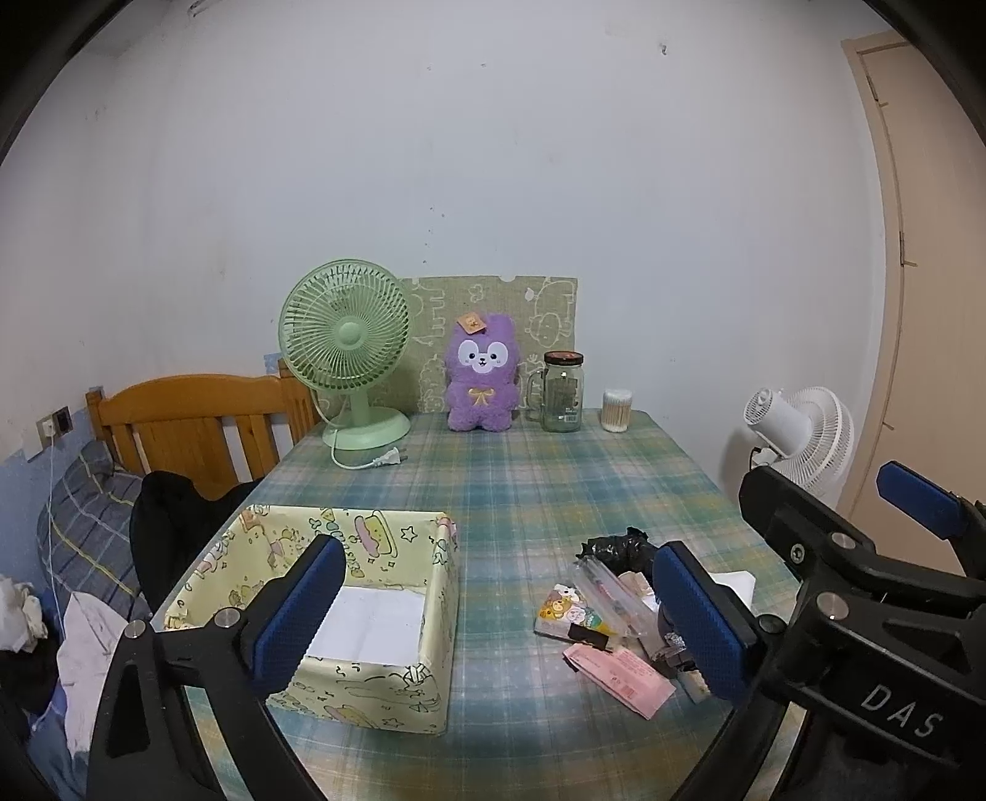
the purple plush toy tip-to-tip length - 177mm.
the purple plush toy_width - 123mm.
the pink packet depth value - 238mm.
